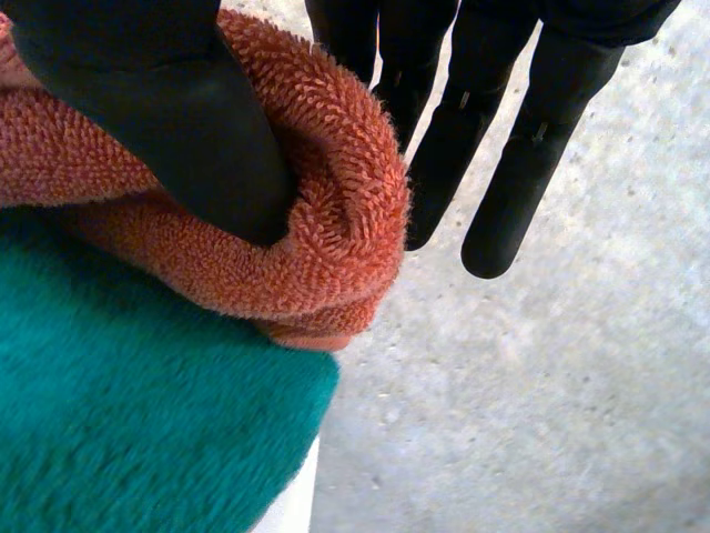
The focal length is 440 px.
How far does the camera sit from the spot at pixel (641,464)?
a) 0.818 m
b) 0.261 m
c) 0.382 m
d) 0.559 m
d

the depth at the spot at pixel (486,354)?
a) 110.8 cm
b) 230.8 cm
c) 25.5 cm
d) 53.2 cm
d

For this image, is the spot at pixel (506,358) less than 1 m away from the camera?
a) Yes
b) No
a

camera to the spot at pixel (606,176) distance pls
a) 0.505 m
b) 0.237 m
a

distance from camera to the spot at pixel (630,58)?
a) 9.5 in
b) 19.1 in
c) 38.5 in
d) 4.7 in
b

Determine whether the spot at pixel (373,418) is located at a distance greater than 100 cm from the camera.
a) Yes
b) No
b

